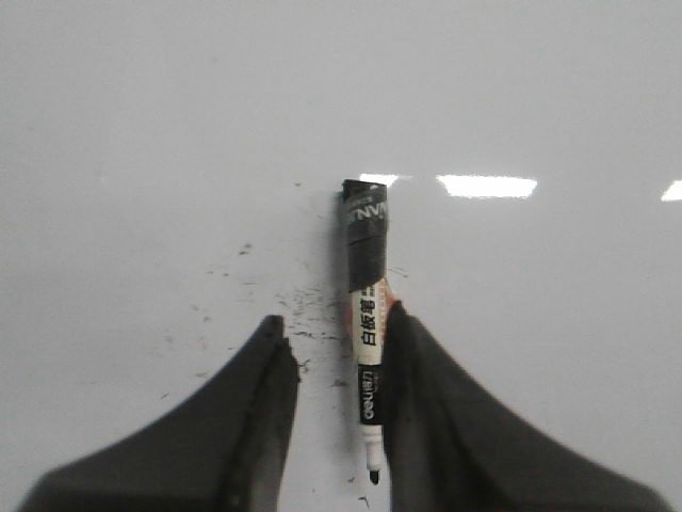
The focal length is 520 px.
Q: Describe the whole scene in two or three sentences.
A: A black-and-white whiteboard marker lies on a pale, glossy surface with scattered dark smudges around it. Two dark, blurry gripper fingers reach in from the bottom edge, one on each side of the marker's lower part. Bright light reflections show on the surface near the top right.
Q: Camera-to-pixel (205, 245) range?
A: 25.2 centimetres
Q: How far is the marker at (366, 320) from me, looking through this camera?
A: 23.2 centimetres
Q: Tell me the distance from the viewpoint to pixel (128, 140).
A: 24.6 centimetres
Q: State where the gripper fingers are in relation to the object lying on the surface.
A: The gripper fingers are on either side of the lower part of the marker.
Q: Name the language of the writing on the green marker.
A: The marker is black and white, not green; its writing includes Chinese characters and Latin letters.
